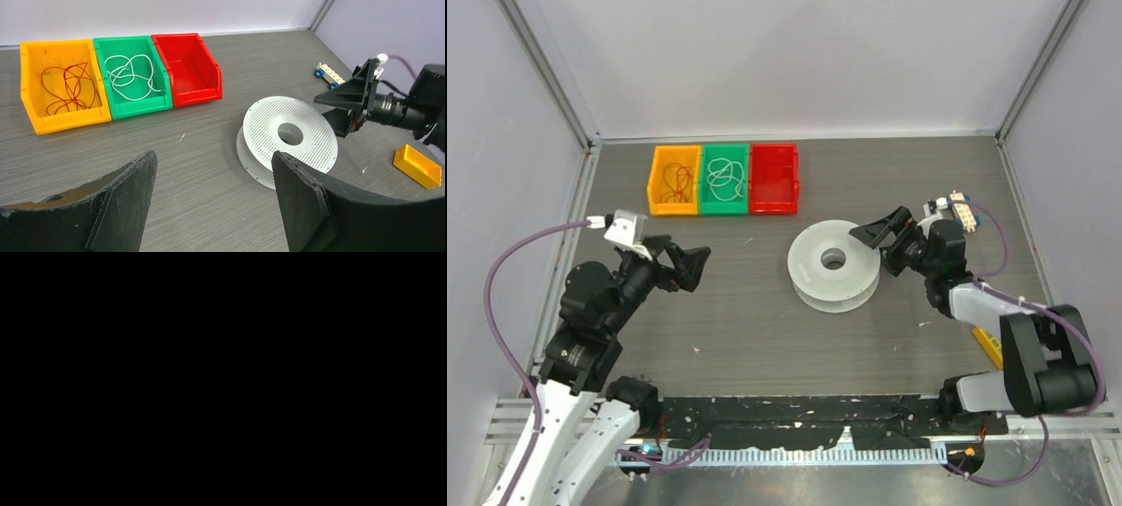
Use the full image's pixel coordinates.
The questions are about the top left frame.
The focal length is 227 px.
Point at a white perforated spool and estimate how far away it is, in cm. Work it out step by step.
Location: (263, 126)
Edge pixels: (237, 154), (329, 124)
Apparent size = sqrt((329 - 237)^2 + (154 - 124)^2) = 97 px
Real size: about 20.7 cm
Distance = focal length * real size / apparent size = 227 * 20.7 / 97 = 48.4 cm
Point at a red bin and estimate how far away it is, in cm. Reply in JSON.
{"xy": [184, 69], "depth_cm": 59.7}
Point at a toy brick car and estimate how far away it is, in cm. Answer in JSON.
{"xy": [331, 75], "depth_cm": 71.0}
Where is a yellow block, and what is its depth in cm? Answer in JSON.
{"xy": [418, 165], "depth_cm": 59.1}
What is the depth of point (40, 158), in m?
0.385
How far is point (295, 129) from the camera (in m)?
0.489
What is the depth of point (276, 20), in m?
0.834
